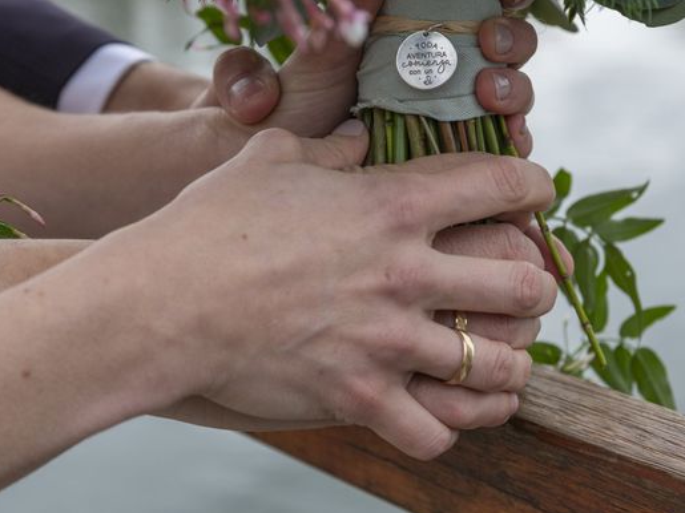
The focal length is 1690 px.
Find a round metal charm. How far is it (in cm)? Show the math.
Pixel: (426, 60)
Endpoints: (398, 68), (455, 51)
Apparent size = √((455 - 398)² + (68 - 51)²) = 59 px
Actual size ≈ 2.1 cm
Depth = focal length × actual size / apparent size = 1690 × 2.1 / 59 = 60.2 cm
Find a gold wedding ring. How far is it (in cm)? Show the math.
Pixel: (464, 348)
Endpoints: (460, 383), (462, 312)
Apparent size = √((462 - 460)² + (383 - 312)²) = 71 px
Actual size ≈ 2.5 cm
Depth = focal length × actual size / apparent size = 1690 × 2.5 / 71 = 59.5 cm
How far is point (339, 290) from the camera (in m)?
0.563
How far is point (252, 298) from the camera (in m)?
0.547
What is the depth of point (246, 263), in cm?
54.7
